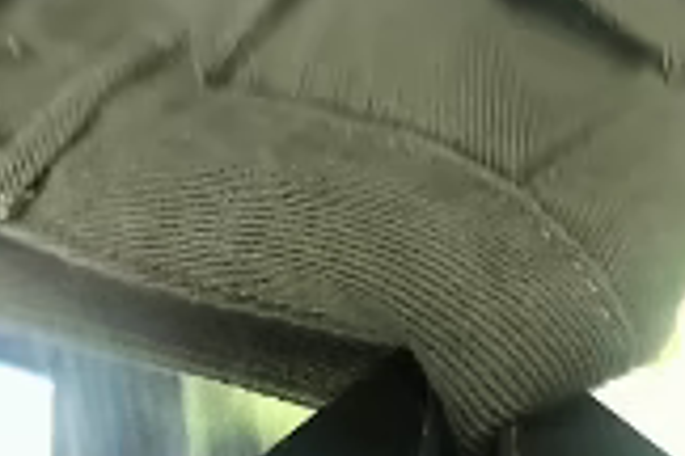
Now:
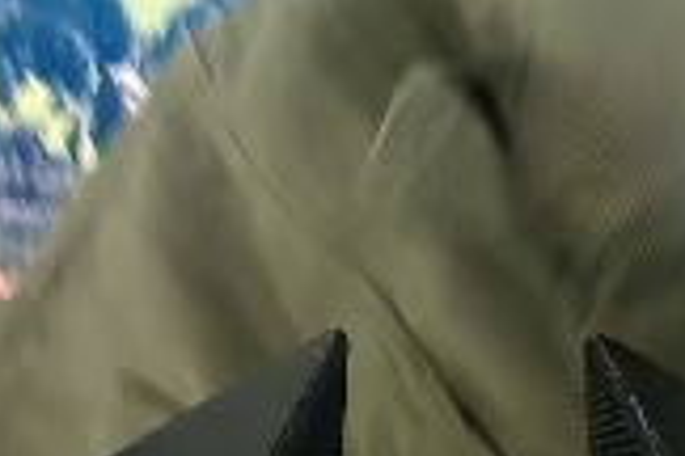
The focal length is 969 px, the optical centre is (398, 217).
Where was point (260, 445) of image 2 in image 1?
on the gripper
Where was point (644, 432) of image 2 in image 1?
on the gripper
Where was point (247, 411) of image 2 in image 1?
on the gripper
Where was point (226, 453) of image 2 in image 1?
on the gripper
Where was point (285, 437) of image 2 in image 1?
on the gripper
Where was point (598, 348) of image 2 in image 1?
on the gripper
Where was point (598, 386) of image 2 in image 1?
on the gripper
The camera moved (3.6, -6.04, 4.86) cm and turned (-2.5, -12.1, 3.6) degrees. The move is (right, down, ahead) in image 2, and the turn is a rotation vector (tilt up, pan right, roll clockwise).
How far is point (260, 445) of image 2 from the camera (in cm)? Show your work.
Match in image 1: it moves with the camera, so can't triangulate
Depth by eye ≈ 11.7 cm
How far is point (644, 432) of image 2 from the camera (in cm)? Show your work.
Match in image 1: it moves with the camera, so can't triangulate
Depth by eye ≈ 13.2 cm
